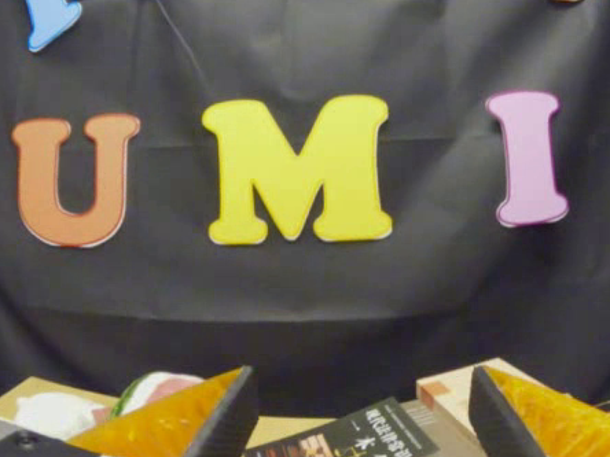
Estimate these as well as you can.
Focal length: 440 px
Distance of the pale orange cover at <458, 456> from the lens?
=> The pale orange cover at <458, 456> has a depth from the camera of 490 mm.
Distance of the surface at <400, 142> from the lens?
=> The surface at <400, 142> has a depth from the camera of 834 mm.
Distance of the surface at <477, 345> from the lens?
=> The surface at <477, 345> has a depth from the camera of 842 mm.
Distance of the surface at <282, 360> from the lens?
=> The surface at <282, 360> has a depth from the camera of 859 mm.
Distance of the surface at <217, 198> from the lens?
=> The surface at <217, 198> has a depth from the camera of 864 mm.
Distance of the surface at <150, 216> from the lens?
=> The surface at <150, 216> has a depth from the camera of 874 mm.
